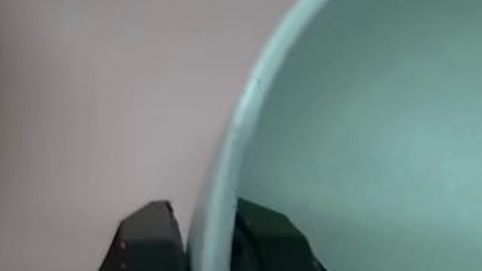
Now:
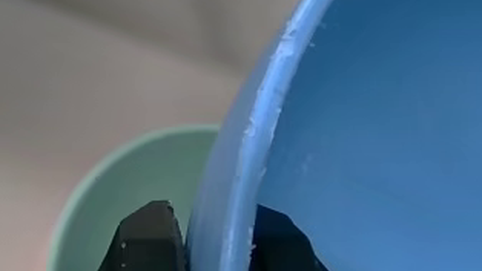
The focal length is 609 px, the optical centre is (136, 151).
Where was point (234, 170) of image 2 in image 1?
moved
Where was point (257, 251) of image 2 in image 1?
on the gripper
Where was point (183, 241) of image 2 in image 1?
on the gripper
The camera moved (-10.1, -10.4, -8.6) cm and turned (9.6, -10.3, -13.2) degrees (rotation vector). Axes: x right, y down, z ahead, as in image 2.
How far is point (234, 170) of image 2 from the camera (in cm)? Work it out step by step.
In image 1: it moved, so can't triangulate
Depth ≈ 6.7 cm
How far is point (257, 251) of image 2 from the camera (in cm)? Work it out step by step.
In image 1: it moves with the camera, so can't triangulate
Depth ≈ 7.3 cm
